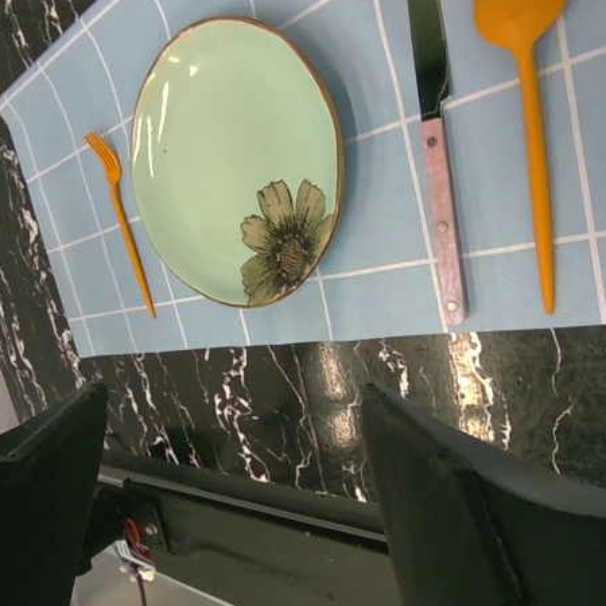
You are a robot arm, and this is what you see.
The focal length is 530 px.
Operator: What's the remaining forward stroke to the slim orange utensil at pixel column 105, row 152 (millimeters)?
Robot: 351 millimeters.
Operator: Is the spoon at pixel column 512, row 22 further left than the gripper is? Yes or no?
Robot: No.
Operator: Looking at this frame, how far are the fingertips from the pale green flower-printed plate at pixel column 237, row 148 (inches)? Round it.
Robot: 11 inches.
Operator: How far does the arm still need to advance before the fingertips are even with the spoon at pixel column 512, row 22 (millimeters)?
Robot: 183 millimeters.
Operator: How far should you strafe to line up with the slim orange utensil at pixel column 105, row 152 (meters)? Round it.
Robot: 0.12 meters to the left.
